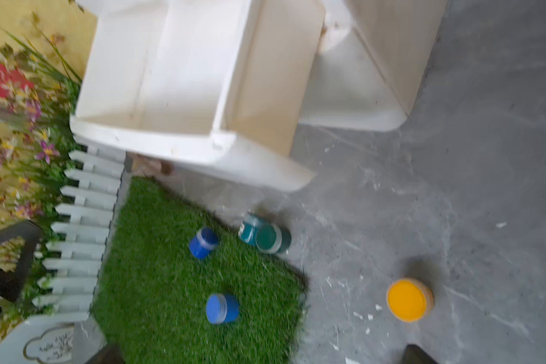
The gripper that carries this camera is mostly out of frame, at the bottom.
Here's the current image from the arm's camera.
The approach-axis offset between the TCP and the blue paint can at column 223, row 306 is 21.2 cm.
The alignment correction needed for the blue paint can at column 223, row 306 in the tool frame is 4.4 cm left and 20.1 cm down.
